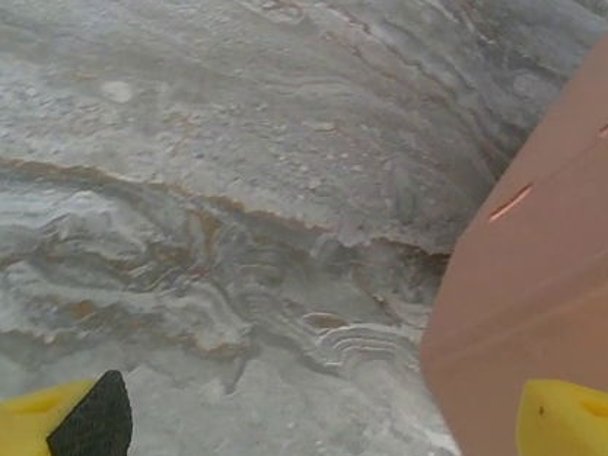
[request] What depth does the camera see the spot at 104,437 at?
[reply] 0.087 metres
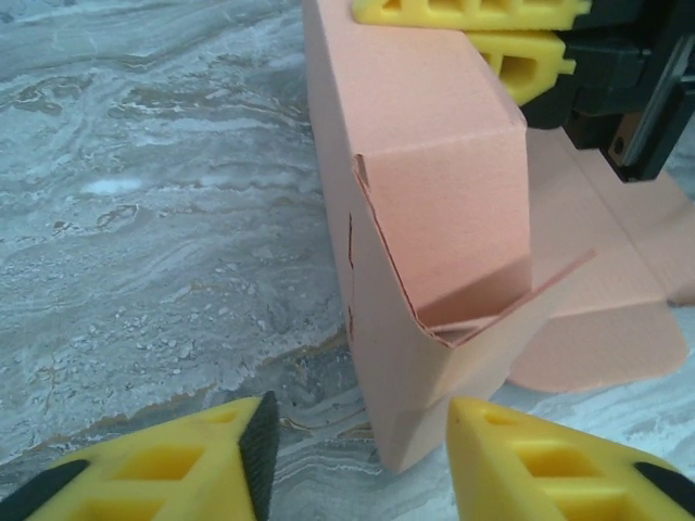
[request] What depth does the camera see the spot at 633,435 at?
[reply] 0.154 metres
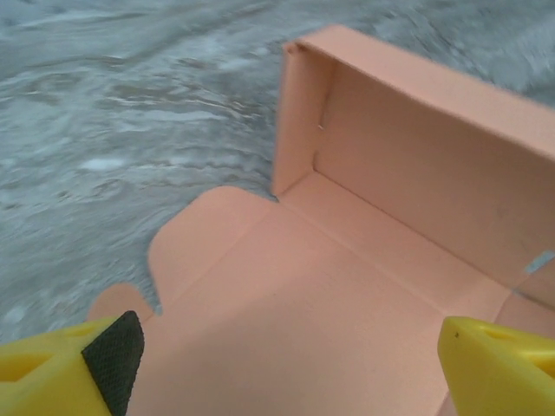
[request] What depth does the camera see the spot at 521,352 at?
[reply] 0.068 metres
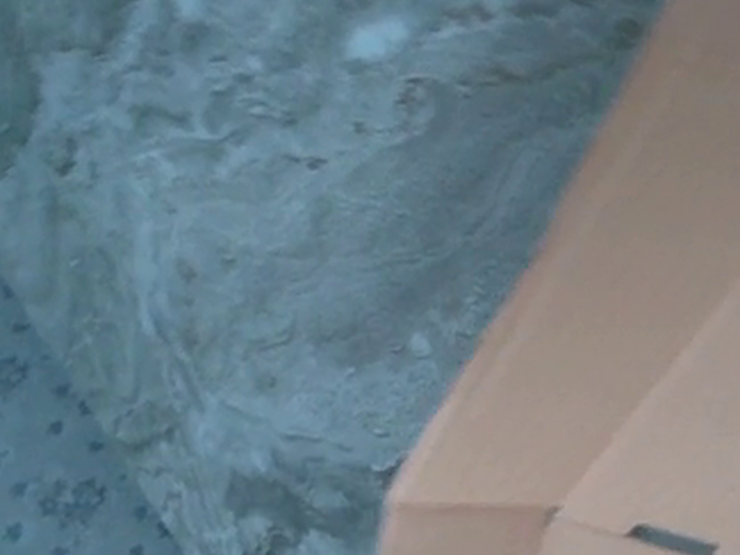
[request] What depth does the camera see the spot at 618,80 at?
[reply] 0.245 metres
